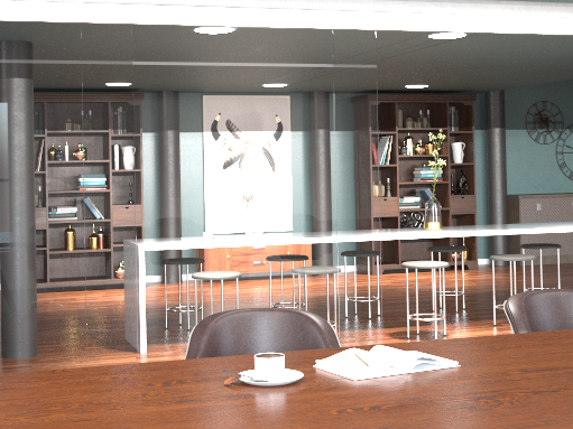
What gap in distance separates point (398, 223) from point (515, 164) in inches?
77.5

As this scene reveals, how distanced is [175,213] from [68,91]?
2.53 feet

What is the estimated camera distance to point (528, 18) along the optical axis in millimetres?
5357

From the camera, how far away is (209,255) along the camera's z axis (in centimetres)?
485

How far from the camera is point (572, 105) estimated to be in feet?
40.3

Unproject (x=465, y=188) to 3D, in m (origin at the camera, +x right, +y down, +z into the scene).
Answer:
(2.05, -0.30, 11.44)

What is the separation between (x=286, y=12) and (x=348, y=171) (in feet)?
2.84

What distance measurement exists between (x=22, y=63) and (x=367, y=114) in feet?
5.71

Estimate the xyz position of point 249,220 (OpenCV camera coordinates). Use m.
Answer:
(-0.18, 0.03, 4.91)

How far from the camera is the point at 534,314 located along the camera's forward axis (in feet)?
10.3

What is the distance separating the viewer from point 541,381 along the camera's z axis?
2.13m

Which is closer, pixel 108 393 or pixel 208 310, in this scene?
pixel 108 393

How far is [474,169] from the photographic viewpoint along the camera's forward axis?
11320 millimetres

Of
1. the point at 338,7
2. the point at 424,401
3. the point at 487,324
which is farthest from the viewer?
the point at 487,324

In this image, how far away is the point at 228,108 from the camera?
4858 millimetres

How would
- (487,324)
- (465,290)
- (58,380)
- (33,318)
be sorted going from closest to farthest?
1. (58,380)
2. (33,318)
3. (487,324)
4. (465,290)

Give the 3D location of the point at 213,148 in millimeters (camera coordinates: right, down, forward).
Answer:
(-356, -324, 4839)

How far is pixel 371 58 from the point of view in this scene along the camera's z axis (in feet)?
16.7

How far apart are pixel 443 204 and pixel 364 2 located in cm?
661

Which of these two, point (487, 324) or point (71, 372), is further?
point (487, 324)

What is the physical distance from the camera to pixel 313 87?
16.4 feet

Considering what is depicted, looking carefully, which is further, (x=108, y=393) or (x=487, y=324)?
(x=487, y=324)

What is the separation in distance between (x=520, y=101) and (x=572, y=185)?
1.25 metres
